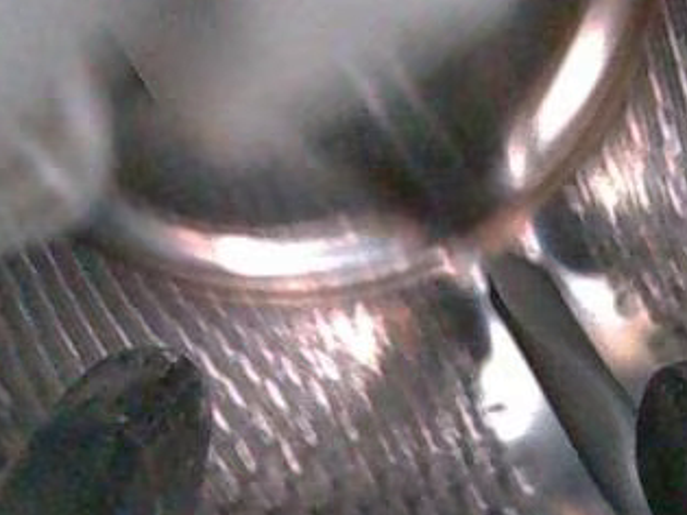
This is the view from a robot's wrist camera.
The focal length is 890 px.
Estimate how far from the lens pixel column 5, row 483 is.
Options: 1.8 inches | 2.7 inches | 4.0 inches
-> 2.7 inches
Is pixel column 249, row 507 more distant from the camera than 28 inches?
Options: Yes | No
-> No
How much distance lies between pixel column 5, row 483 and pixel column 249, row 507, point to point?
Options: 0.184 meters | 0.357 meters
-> 0.357 meters
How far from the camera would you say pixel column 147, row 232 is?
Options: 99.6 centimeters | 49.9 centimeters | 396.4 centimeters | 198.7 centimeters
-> 49.9 centimeters
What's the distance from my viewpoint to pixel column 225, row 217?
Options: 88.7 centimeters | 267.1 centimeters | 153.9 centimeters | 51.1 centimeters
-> 51.1 centimeters
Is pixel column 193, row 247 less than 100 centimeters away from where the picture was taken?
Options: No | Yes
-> Yes
